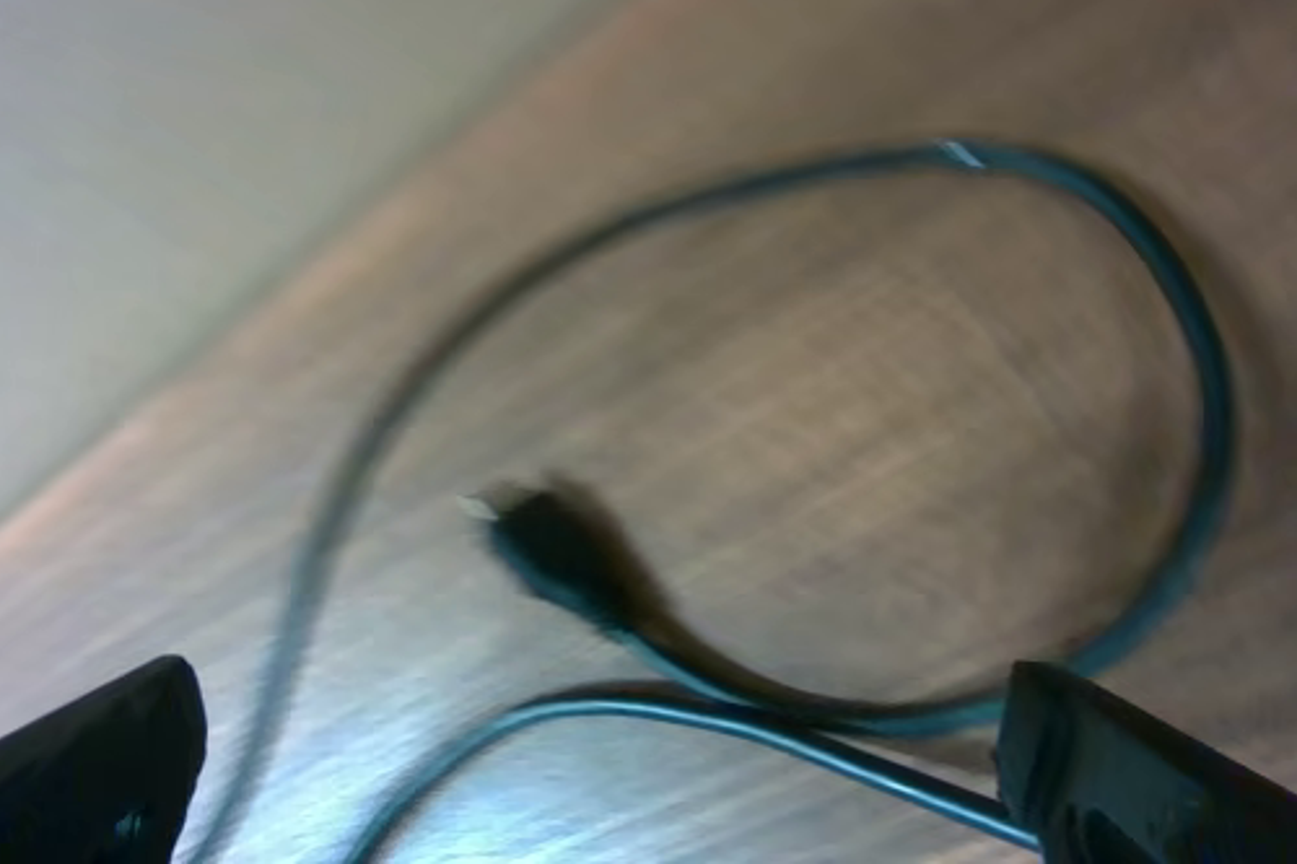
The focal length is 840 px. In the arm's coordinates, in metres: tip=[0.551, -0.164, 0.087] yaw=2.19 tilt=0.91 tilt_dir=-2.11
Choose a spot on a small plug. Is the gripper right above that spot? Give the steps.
Small plug: pixel (551, 540)
Spot straight below the gripper: (822, 717)
Offset right in the image ≈ -0.065 m
Offset up in the image ≈ 0.043 m
Image right, in the arm's axes = (cos(yaw), sin(yaw)) = (cos(2.19), sin(2.19)) = (-0.580, 0.814)
Image up, in the arm's axes = (-sin(yaw), cos(yaw)) = (-0.814, -0.580)
Move = offset right × image right + offset up × image up = -0.065 × (-0.580, 0.814) + 0.043 × (-0.814, -0.580) = (0.003, -0.078) m
Goal = tip + move = (0.551, -0.164) + (0.003, -0.078) = (0.554, -0.242) m
Distance to move = √(0.003² + (-0.078)²) = 0.078 m
Lined up (within 0.02 m)? 0.078 ≥ 0.02, so no
